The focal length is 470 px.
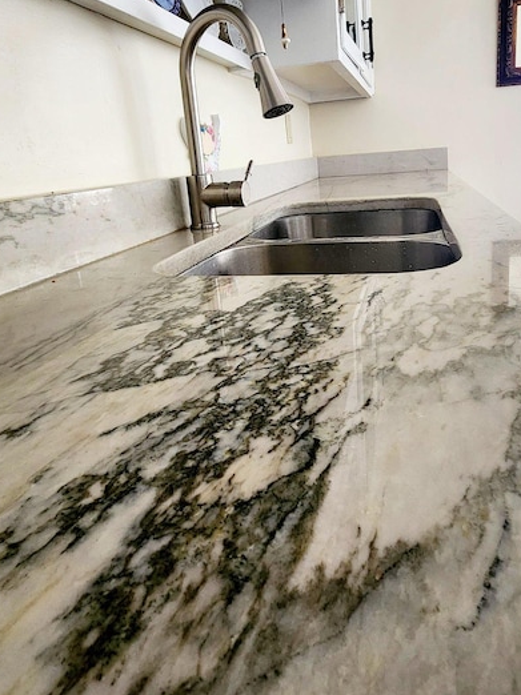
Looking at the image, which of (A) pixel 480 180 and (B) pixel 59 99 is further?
(A) pixel 480 180

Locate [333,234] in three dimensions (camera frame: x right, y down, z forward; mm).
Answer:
(212, -325, 1313)

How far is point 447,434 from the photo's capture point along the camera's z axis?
0.24 metres

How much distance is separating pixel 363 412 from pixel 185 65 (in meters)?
0.80

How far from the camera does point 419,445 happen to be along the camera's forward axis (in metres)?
0.24

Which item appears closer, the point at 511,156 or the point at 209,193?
the point at 209,193

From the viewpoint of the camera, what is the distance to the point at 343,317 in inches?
16.5

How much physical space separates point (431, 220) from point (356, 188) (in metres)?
0.56

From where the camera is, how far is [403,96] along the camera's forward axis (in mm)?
2150

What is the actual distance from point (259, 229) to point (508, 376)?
842mm

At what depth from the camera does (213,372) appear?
0.35 metres

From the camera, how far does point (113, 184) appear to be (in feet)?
2.51

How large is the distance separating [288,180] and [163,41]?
3.04 feet

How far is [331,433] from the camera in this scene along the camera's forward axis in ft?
0.84

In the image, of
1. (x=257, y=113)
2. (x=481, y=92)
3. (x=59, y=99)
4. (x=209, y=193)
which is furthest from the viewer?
(x=481, y=92)

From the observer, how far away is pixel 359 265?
89 centimetres

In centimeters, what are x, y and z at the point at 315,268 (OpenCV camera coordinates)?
(11, -16, 90)

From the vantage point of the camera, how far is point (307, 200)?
1.37 m

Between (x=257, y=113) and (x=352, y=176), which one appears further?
(x=352, y=176)

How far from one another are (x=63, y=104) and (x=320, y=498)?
679 mm

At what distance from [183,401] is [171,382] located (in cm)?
3

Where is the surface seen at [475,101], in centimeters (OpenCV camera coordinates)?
(105, -119, 206)

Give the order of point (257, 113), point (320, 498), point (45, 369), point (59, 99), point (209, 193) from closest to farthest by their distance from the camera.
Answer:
point (320, 498)
point (45, 369)
point (59, 99)
point (209, 193)
point (257, 113)
